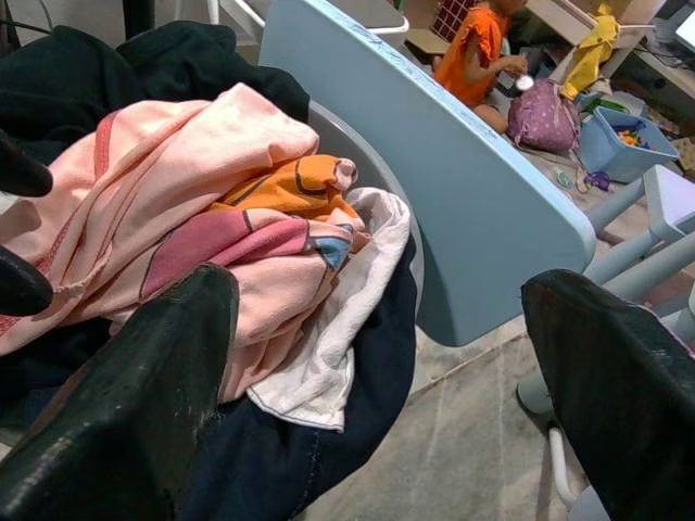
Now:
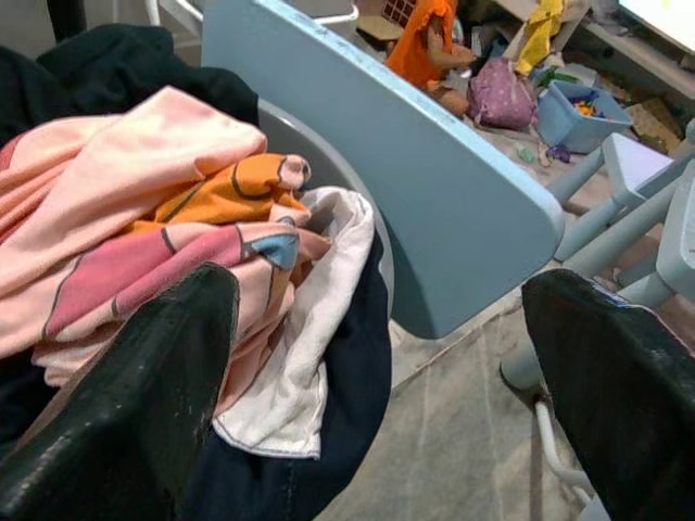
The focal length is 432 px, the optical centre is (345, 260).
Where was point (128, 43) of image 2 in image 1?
[196, 40]
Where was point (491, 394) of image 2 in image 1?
[505, 414]
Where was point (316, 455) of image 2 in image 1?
[340, 428]
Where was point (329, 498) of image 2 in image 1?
[347, 471]
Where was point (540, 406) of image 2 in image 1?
[554, 432]
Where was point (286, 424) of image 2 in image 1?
[314, 398]
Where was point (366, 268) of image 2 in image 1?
[399, 266]
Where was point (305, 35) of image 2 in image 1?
[361, 44]
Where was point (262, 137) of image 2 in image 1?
[316, 136]
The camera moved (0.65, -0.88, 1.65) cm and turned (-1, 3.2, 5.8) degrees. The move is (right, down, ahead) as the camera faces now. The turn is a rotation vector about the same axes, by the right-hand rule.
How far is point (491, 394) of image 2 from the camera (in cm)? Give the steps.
Match in image 1: (505, 414)
Lens distortion: small
Without the rotation = (505, 414) rotated by (1, -3.2, -5.8) degrees = (491, 387)
Parallax in y = 387 - 394 = -7 px, too small to triangulate
Depth: about 92.9 cm
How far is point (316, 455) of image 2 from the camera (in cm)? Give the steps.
Match in image 1: (340, 428)
Lens distortion: small
Without the rotation = (340, 428) rotated by (1, -3.2, -5.8) degrees = (333, 420)
Parallax in y = 420 - 455 = -35 px
Pixels from centre = 420 - 260 = 160 px
Depth = (focal length * move down - pixels from centre * move ahead) / parallax = (432 * (-0.88) - 160 * 1.65) / (-35) = (-380.16 - 264) / (-35) = -644.16 / (-35) = 18.4 cm
